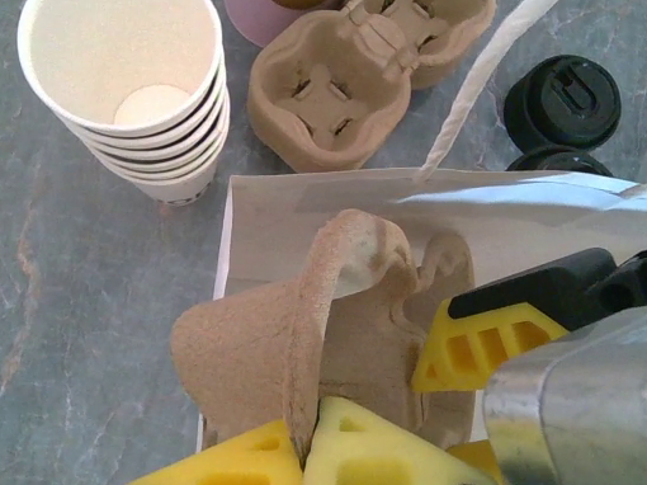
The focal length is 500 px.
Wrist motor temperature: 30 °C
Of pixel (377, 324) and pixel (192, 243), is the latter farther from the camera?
yep
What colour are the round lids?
Black
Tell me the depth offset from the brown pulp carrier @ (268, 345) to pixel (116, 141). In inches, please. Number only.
4.9
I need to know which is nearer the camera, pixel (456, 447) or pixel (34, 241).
pixel (456, 447)
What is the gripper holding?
The gripper is holding the edge of a brown pulp cup carrier.
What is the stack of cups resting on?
The stack of cups is on a grey, stone-look surface.
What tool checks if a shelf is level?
A spirit level
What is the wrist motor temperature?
30 °C
